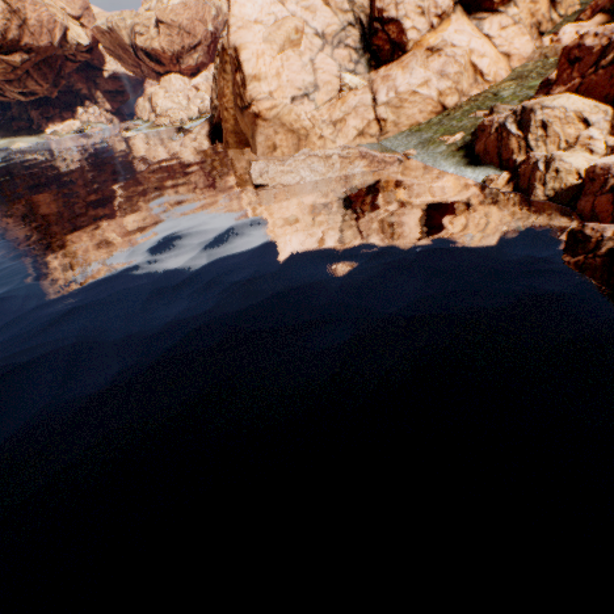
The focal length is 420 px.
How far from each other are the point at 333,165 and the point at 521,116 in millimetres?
14108

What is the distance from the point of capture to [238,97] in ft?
160

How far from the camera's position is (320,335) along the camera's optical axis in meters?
14.9

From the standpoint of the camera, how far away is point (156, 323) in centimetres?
1717

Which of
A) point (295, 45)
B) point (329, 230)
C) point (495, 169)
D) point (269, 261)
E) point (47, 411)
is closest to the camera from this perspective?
point (47, 411)

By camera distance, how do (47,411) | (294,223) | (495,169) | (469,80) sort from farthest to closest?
(469,80), (495,169), (294,223), (47,411)

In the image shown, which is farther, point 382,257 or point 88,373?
point 382,257

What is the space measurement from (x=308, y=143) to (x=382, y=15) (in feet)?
65.6

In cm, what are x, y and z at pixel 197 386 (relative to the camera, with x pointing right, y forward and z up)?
(-344, 1339, -246)

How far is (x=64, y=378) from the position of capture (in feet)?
48.3

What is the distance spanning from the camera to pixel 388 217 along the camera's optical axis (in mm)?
24400

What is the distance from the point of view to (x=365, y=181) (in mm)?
31875

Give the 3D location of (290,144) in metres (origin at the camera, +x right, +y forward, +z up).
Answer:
(-1.78, 45.28, 17.96)

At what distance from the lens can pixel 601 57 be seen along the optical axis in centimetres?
2598

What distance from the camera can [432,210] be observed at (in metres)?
24.4

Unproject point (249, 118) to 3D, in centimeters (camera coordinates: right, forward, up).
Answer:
(-663, 4771, 2206)

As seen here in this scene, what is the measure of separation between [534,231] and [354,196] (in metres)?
12.4

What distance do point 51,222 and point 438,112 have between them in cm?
3851

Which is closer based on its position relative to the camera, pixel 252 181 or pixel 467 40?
pixel 252 181

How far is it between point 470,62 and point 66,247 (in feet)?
146

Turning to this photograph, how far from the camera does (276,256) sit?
2159cm

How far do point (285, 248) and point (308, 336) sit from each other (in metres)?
8.56

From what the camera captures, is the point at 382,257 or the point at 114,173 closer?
the point at 382,257
